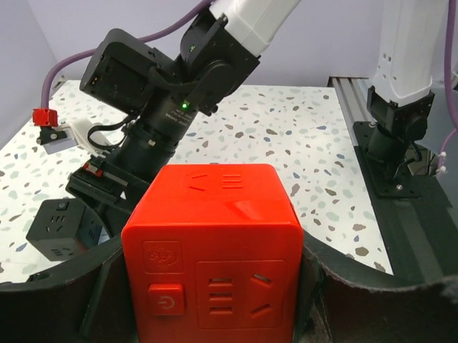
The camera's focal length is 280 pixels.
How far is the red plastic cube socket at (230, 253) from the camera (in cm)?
9.2
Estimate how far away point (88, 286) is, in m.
0.071
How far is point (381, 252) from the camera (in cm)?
39.7
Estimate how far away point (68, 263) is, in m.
0.085
